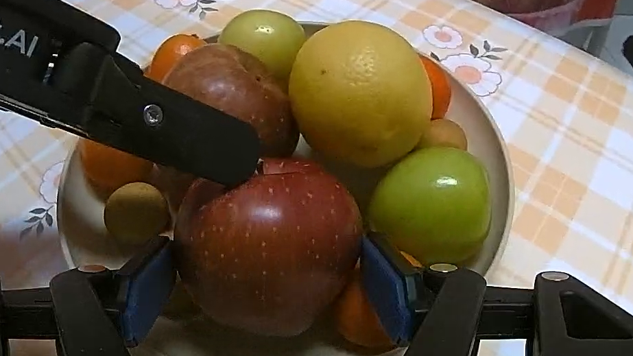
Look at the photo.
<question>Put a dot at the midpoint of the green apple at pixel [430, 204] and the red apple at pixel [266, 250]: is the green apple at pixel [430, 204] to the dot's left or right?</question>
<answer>right</answer>
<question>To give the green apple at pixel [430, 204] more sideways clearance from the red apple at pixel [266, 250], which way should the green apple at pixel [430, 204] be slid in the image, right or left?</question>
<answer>right</answer>
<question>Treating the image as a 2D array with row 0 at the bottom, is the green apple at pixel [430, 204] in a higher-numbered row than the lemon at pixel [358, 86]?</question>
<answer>no</answer>
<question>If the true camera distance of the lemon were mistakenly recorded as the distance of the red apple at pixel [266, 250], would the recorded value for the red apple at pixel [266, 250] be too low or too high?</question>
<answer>too high</answer>
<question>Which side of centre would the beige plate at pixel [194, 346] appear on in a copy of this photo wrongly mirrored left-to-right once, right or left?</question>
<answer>right</answer>
